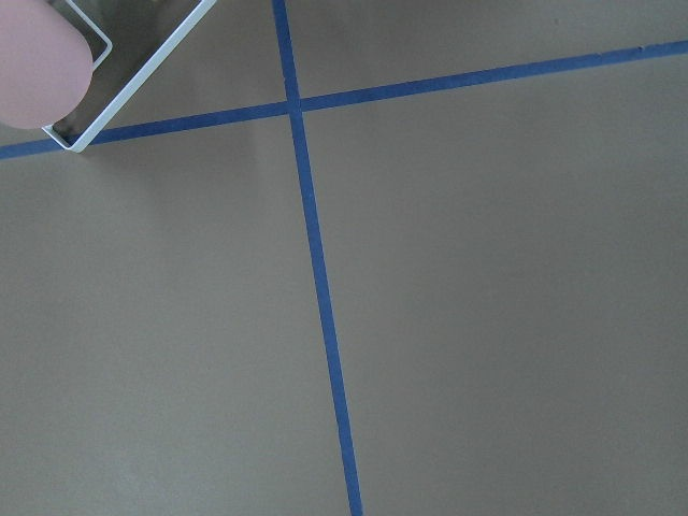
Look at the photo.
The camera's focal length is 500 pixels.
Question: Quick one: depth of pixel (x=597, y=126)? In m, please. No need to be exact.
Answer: 0.38

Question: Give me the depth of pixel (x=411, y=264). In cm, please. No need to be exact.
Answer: 39

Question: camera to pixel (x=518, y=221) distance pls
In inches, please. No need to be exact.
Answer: 15

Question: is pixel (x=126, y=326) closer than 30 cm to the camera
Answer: nope

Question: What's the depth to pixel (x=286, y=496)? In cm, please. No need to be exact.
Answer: 40

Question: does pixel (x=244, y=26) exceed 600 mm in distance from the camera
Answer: nope

